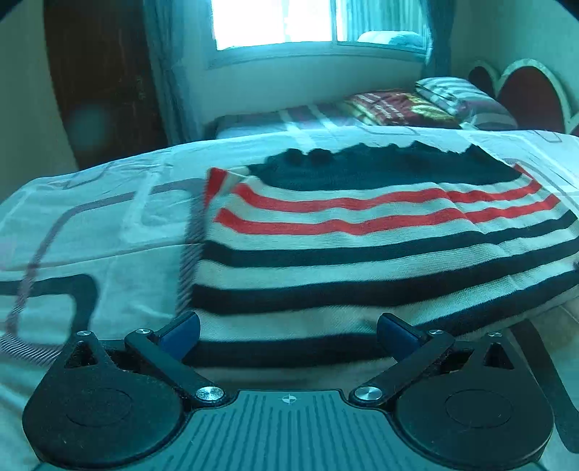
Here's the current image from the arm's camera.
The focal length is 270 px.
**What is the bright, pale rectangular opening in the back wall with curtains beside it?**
A window

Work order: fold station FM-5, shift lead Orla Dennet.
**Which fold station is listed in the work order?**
FM-5

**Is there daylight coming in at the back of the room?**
Yes, there is.

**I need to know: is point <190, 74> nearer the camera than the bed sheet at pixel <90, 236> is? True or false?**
false

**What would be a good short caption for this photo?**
Gripper facing striped cloth on a bed

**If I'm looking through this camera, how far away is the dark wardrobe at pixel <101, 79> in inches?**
around 48.1 in

